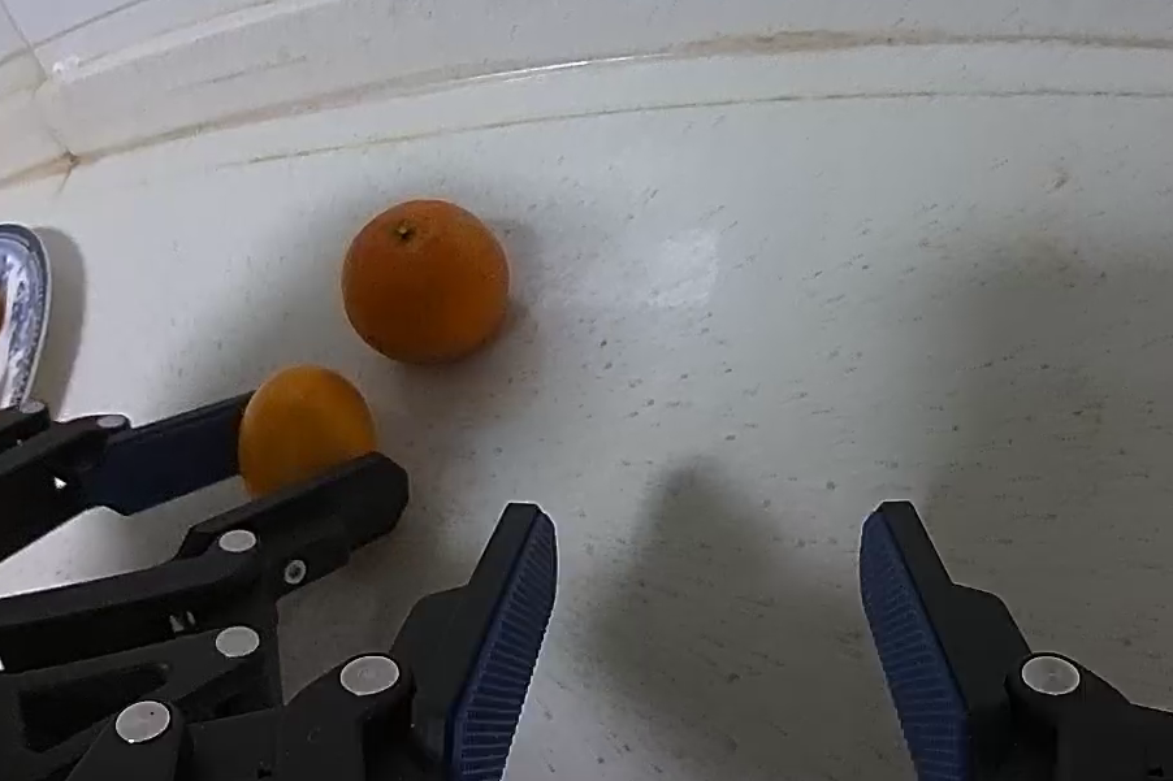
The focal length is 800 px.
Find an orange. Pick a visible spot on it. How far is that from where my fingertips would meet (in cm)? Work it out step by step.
Where the fingertips would meet: pixel (714, 527), depth ~ 12.9 cm
Orange: pixel (424, 272), depth ~ 17.2 cm
Ahead = object depth - fingertip depth = 17.2 - 12.9 = 4.3 cm
Right of the fingertips ~ -6.5 cm
Down from the fingertips ~ -4.4 cm
Total distance = sqrt(ahead**2 + right**2 + down**2) = sqrt(4.3**2 + (-6.5)**2 + (-4.4)**2) = 8.9 cm
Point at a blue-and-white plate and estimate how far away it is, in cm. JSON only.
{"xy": [20, 272], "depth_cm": 23.3}
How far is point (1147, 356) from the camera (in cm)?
16.8
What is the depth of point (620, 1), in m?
0.246
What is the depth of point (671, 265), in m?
0.204
